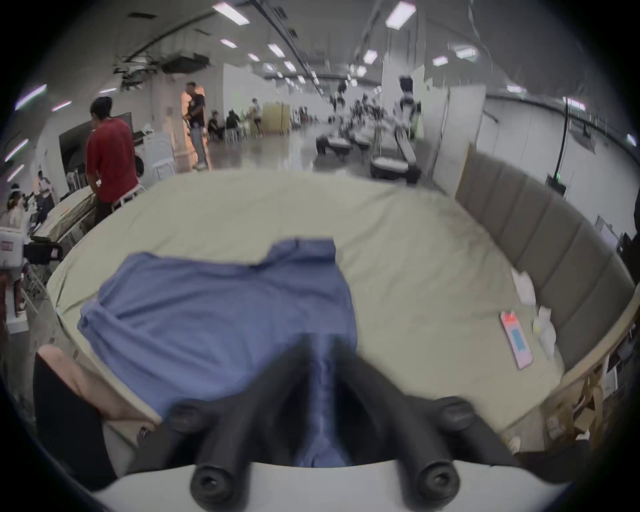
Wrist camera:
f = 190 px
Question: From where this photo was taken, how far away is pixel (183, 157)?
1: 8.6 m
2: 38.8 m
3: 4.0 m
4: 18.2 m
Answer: 3

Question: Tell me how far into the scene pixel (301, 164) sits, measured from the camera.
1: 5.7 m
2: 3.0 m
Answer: 2

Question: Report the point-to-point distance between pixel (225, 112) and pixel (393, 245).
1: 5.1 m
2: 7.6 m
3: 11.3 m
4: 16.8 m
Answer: 2

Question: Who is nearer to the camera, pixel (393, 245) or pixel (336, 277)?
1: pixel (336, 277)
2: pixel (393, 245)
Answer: 1

